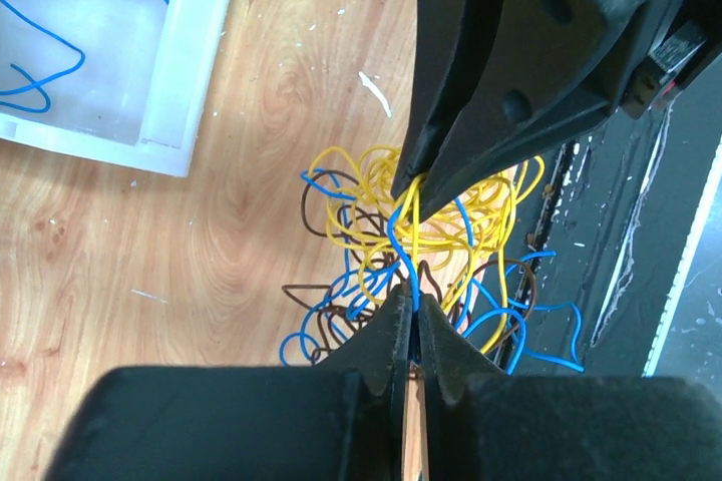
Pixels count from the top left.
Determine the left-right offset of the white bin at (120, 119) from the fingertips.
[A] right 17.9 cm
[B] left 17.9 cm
[B] left 17.9 cm
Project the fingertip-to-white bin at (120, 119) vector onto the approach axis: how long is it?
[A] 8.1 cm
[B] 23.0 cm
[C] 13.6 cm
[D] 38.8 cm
[C] 13.6 cm
